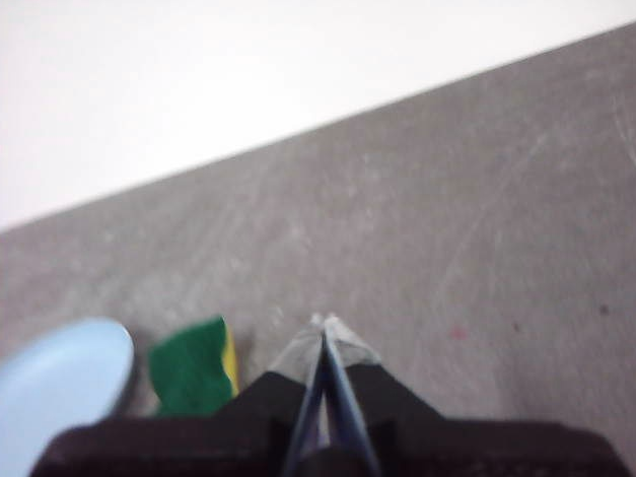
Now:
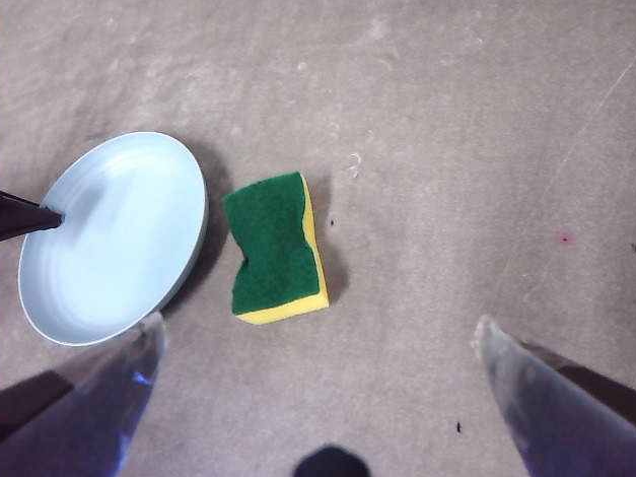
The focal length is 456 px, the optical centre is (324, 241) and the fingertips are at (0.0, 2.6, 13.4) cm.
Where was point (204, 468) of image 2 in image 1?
out of view
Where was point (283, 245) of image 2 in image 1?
[200, 375]
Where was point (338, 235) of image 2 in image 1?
[257, 372]
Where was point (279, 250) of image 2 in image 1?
[196, 380]
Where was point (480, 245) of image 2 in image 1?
[388, 353]
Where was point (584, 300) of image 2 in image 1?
[482, 377]
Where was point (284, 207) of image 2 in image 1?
[205, 345]
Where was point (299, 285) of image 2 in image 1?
[211, 403]
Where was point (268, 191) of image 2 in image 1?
[191, 335]
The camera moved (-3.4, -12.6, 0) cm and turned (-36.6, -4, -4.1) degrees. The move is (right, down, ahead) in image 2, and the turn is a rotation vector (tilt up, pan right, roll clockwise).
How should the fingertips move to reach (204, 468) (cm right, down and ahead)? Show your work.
Same point in image 1: out of view, so can't triangulate
Depth by eye ≈ 31.9 cm
Right of the camera = (x - centre x) * depth / focal length = (204 - 324) * 31.9 / 456 = -8.4 cm
Down from the camera = (y - centre y) * depth / focal length = (468 - 241) * 31.9 / 456 = 15.9 cm
Offset = (right, down, depth) - fingertips = (-8.4, 15.9, 31.9) - (0.0, 2.6, 13.4) = (-8.4, 13.3, 18.5) cm
Between the fingers? no
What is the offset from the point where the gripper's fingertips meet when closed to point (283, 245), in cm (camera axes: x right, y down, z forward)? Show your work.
Same point in image 1: (200, 375)
Lens distortion: small
Without the rotation = (200, 375) rotated by (36.6, 4, 4.1) degrees = (233, 65)
Shift in y = 65 - 245 = -180 px
Pixels from centre = 65 - 241 = -176 px
Depth = (focal length * move down - pixels from centre * move ahead) / shift = (456 * (-12.6) - (-176) * 0) / (-180) = (-5745.6 - 0) / (-180) = -5745.6 / (-180) = 31.9 cm
Right of the camera = (x - centre x) * depth / focal length = (283 - 324) * 31.9 / 456 = -2.9 cm
Down from the camera = (y - centre y) * depth / focal length = (245 - 241) * 31.9 / 456 = 0.3 cm
Offset = (right, down, depth) - fingertips = (-2.9, 0.3, 31.9) - (0.0, 2.6, 13.4) = (-2.9, -2.3, 18.5) cm
Between the fingers? no
